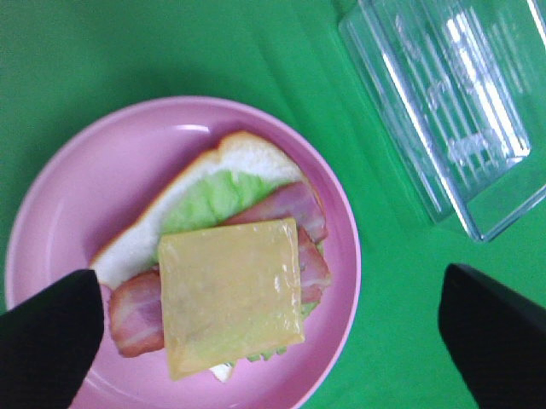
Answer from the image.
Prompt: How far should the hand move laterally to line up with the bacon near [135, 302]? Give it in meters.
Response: left: 0.075m

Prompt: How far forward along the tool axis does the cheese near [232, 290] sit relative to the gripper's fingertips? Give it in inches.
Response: 4.4in

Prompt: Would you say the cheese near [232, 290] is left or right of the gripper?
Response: left

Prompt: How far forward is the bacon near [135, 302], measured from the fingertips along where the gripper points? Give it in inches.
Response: 3.9in

